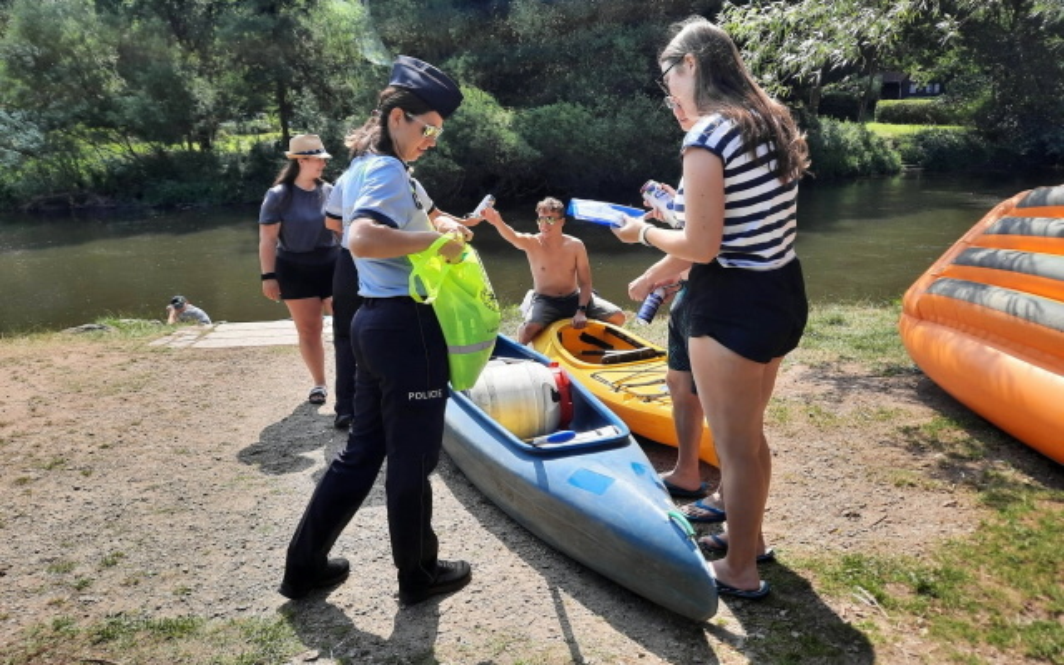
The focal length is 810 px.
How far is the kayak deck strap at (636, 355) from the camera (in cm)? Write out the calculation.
Endpoints: (600, 358), (664, 352)
Physical size ≈ 39.0 cm
Size in pixels = √((664 − 600)² + (358 − 352)²) = 64 px
Depth = focal length × physical size ÷ size in pixels = 810 × 39.0 ÷ 64 = 493.6 cm
